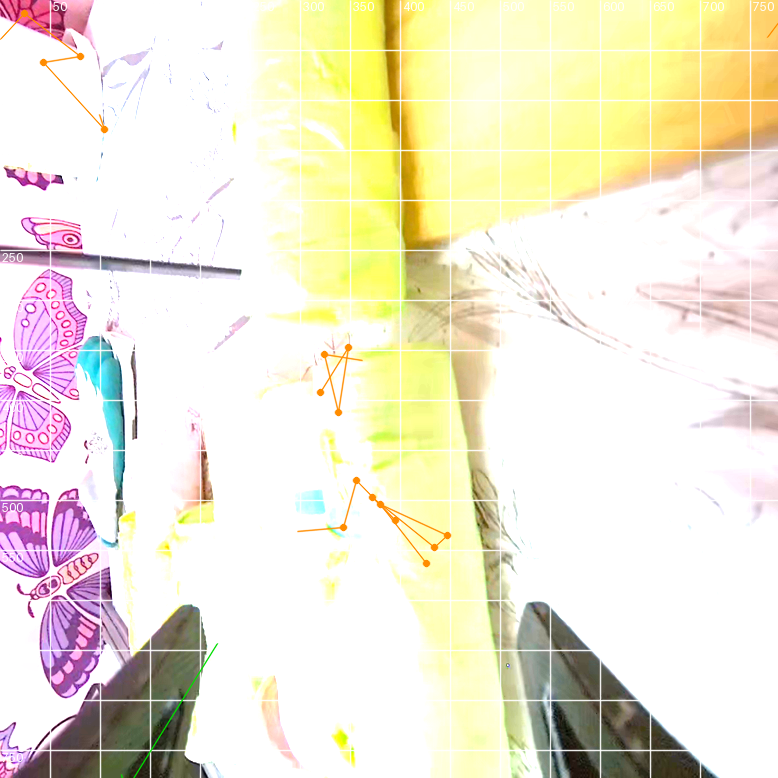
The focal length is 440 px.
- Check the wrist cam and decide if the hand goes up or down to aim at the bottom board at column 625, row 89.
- up
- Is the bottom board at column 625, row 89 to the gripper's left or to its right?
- right
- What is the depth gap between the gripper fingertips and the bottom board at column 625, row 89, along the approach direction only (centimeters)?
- 6.4 centimetres
